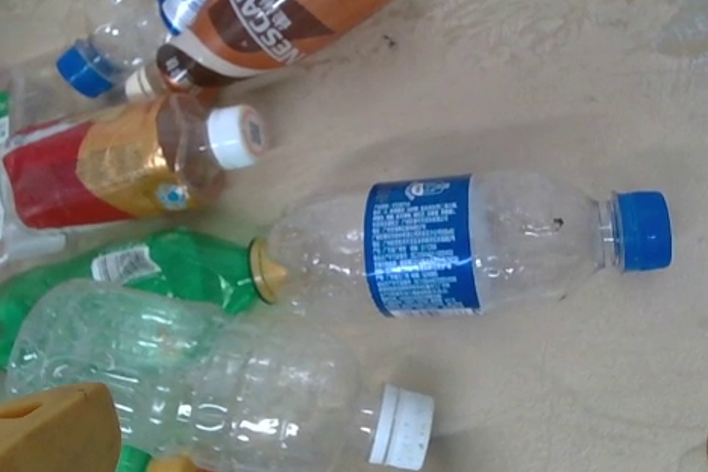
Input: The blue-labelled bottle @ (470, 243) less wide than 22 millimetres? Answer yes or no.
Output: No.
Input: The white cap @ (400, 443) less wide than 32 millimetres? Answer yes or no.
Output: Yes.
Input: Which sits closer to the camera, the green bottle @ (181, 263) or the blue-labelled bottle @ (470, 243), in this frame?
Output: The blue-labelled bottle.
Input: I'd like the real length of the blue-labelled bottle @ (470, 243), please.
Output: 177 millimetres.
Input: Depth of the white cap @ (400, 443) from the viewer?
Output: 232 millimetres.
